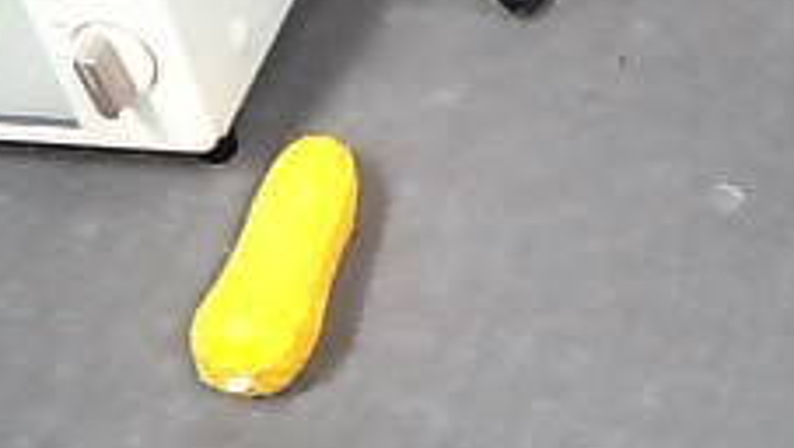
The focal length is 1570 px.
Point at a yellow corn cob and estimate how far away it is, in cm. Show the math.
Location: (260, 320)
Opposite edges: (235, 242), (332, 291)
Apparent size = √((332 − 235)² + (291 − 242)²) = 109 px
Physical size ≈ 4.3 cm
Depth = focal length × physical size / apparent size = 1570 × 4.3 / 109 = 61.9 cm
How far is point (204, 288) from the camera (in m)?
0.66
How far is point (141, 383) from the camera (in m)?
0.62
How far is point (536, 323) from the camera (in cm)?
61.5
